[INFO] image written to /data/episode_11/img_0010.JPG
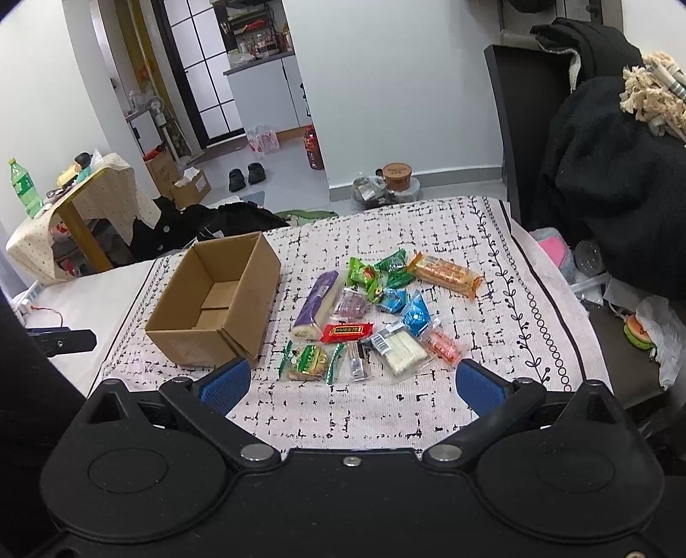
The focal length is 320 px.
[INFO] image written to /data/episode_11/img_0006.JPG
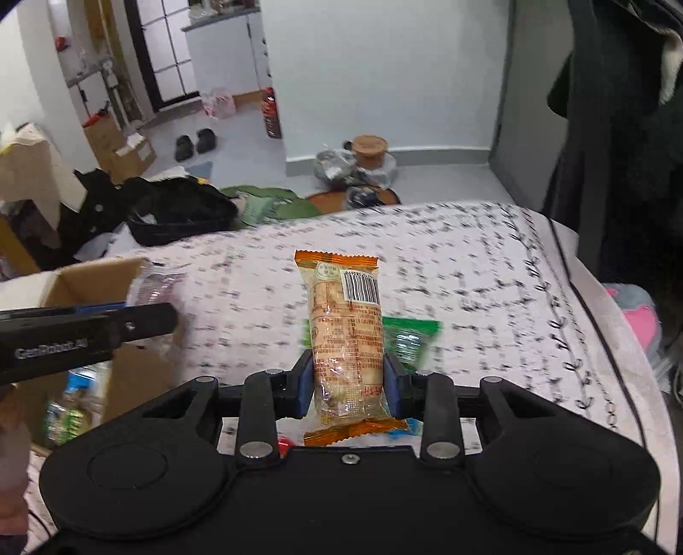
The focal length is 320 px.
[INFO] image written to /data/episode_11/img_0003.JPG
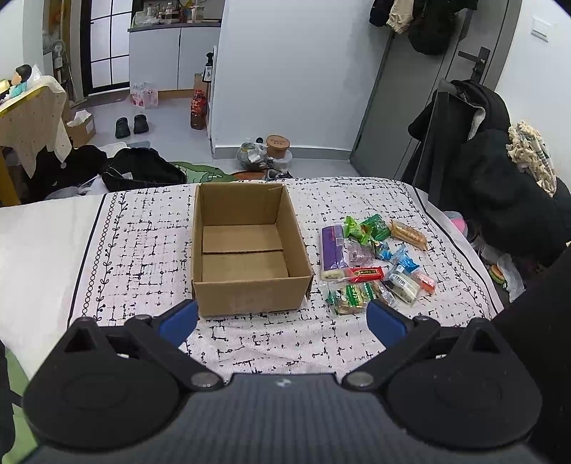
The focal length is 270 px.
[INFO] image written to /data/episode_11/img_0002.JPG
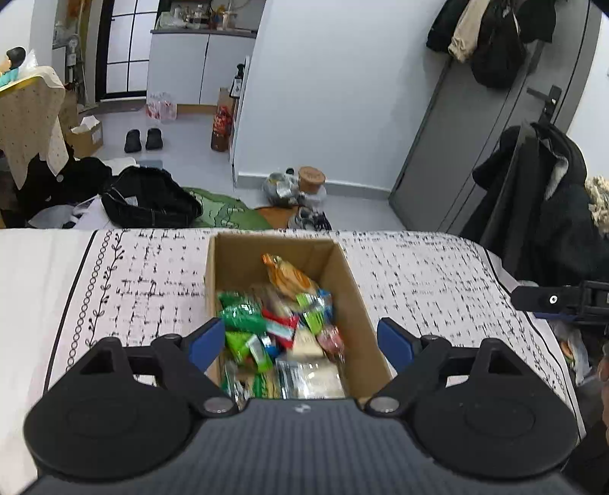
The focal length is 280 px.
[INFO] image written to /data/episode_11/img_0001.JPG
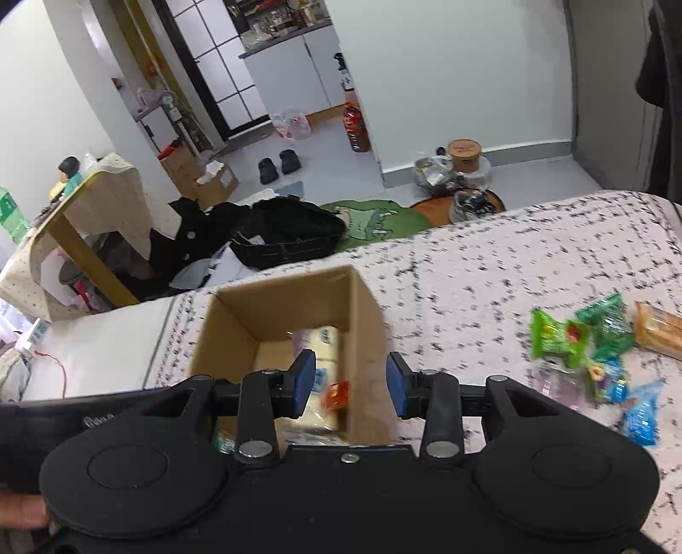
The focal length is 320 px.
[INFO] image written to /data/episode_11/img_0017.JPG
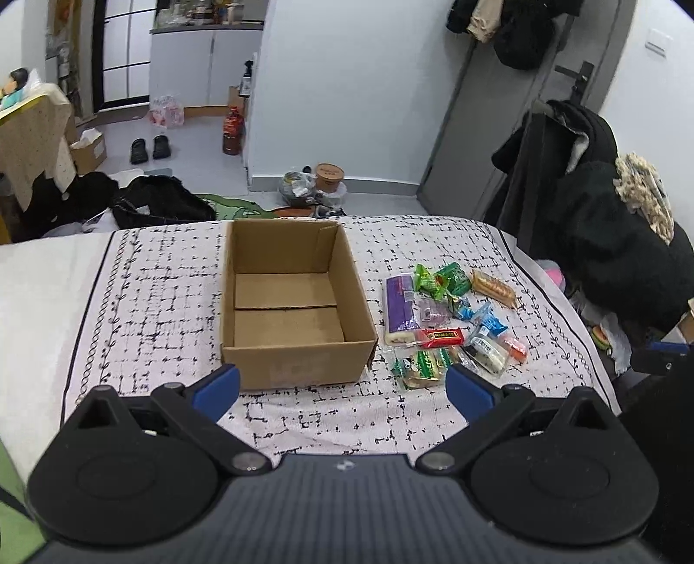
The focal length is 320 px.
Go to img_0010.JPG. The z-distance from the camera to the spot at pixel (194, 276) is five hundred thirty-eight millimetres.
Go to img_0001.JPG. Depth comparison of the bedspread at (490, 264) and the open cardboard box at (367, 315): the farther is the bedspread.
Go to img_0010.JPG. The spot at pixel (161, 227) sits one thousand four hundred forty-nine millimetres from the camera.
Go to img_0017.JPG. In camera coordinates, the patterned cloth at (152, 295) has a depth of four hundred seven millimetres.
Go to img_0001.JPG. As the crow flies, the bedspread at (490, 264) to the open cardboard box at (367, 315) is one hundred sixty-six millimetres.
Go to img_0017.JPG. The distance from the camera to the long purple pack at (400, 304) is four hundred fifty-one millimetres.
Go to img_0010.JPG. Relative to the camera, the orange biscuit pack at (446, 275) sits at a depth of four hundred thirty-two millimetres.
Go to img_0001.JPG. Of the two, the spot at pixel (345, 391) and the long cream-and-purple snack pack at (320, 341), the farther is the long cream-and-purple snack pack at (320, 341).
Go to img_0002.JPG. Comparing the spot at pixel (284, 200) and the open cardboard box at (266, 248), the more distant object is the spot at pixel (284, 200).
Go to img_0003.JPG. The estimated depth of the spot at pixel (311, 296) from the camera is four hundred twenty-four millimetres.
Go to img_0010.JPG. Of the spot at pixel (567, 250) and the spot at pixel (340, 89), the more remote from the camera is the spot at pixel (340, 89).
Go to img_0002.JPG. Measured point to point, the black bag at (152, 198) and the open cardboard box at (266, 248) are seven hundred ninety-three millimetres apart.
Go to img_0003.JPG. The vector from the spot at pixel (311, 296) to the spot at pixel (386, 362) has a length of three hundred sixty-three millimetres.
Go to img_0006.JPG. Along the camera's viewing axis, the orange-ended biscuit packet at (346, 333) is one hundred thirty-eight millimetres out.
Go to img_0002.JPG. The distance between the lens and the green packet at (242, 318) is two hundred seventy-two millimetres.
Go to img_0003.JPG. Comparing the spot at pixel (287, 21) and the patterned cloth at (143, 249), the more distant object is the spot at pixel (287, 21).
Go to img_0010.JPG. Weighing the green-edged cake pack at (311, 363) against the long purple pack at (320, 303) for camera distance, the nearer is the green-edged cake pack.
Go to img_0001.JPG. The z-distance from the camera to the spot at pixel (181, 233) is one thousand two hundred fifty-nine millimetres.
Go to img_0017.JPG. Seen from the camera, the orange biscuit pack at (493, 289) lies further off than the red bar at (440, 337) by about seventy-four millimetres.
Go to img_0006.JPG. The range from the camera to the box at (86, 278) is two hundred sixty-four millimetres.
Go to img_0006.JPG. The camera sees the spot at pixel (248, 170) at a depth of one thousand three hundred ninety-one millimetres.
